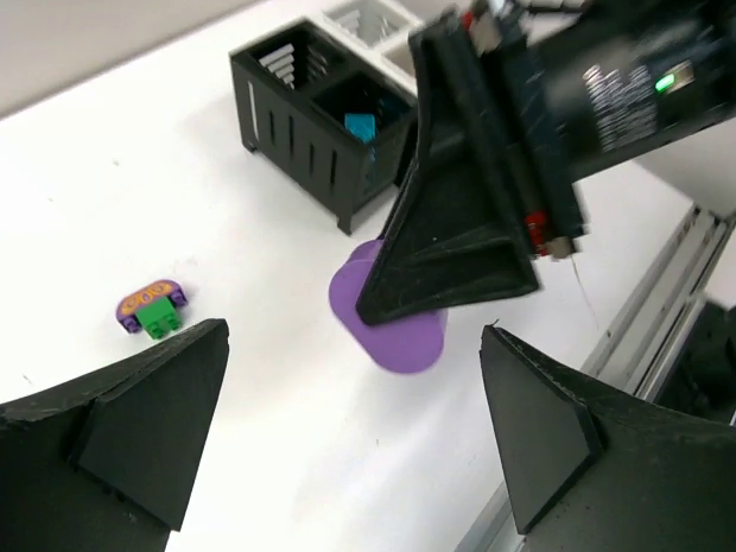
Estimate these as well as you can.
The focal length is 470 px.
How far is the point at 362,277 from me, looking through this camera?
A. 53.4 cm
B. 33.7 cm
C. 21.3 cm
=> C
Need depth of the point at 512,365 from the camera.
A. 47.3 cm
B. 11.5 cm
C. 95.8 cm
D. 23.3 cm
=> B
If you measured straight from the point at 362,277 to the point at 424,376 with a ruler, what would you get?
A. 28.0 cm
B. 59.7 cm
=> A
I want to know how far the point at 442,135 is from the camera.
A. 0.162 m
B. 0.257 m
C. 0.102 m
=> A
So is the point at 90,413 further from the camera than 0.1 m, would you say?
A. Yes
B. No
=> B
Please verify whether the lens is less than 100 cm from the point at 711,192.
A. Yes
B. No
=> A
